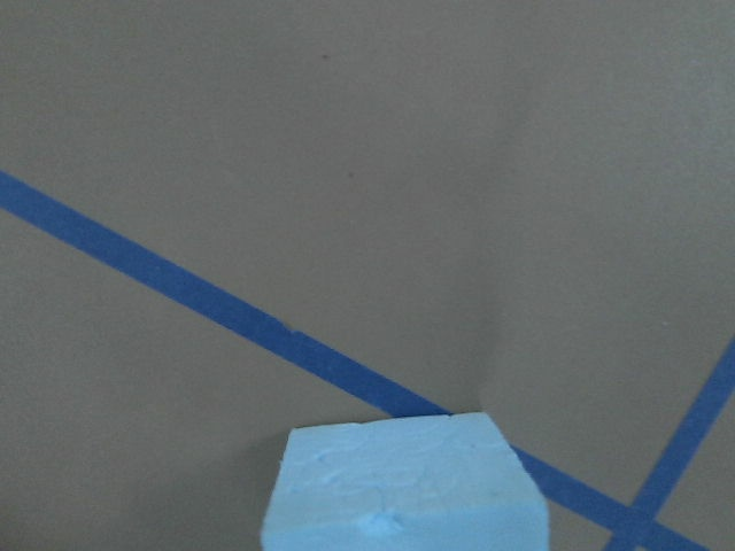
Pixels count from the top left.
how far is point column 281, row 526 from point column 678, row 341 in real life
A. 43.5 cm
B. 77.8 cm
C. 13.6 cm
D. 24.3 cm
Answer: C.
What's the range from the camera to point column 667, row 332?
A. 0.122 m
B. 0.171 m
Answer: B.
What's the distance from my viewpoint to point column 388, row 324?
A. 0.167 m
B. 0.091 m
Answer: A.
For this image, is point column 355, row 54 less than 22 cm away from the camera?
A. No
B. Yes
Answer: B.
